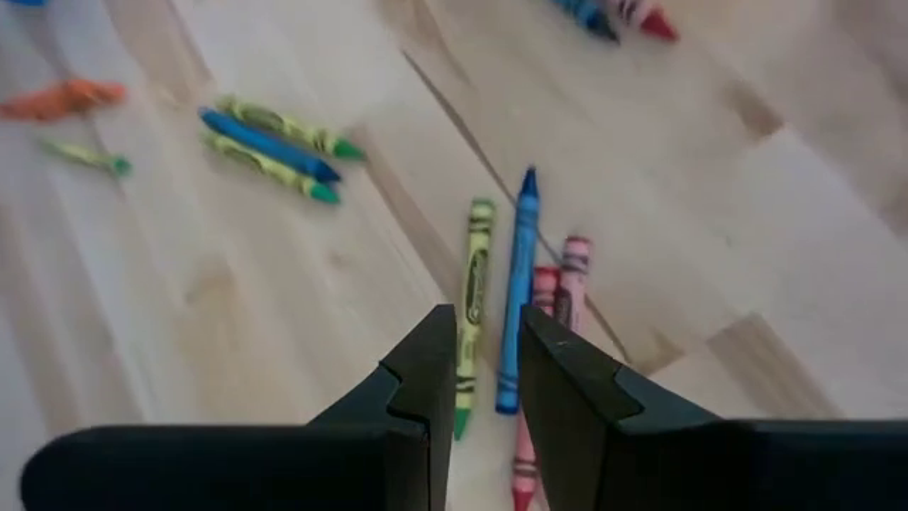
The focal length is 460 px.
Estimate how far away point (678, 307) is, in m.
0.16
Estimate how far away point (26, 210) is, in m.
0.29
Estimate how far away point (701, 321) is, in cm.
15.3
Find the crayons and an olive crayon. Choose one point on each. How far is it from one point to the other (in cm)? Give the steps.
Crayons: pixel (518, 290), depth ~ 17.0 cm
Olive crayon: pixel (471, 307), depth ~ 17.7 cm
Gap across the image ~ 1.8 cm
Depth gap = 17.7 - 17.0 = 0.7 cm
Distance = sqrt(gap across the image**2 + depth gap**2) = sqrt(1.8**2 + 0.7**2) = 1.9 cm
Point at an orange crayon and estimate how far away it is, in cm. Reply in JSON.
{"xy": [63, 98], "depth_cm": 28.0}
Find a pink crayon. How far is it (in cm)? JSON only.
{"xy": [573, 267], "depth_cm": 16.3}
